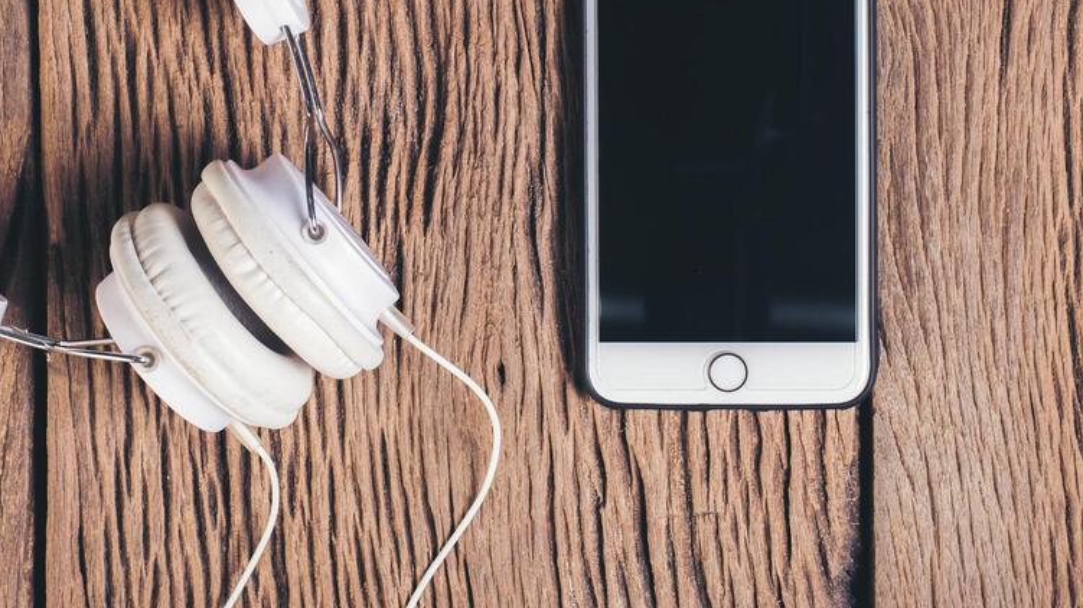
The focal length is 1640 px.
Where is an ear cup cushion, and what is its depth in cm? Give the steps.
Position in the image: (204, 319)
Edge pixels: (123, 216), (289, 424)
Size in the image = √((289 − 123)² + (424 − 216)²) = 266 px
Real size ≈ 6.7 cm
Depth = focal length × real size ÷ size in the image = 1640 × 6.7 ÷ 266 = 41.3 cm
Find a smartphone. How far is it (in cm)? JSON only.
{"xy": [728, 113], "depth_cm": 45.3}
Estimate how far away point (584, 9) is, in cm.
45.4
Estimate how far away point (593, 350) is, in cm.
45.2
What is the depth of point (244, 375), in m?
0.415
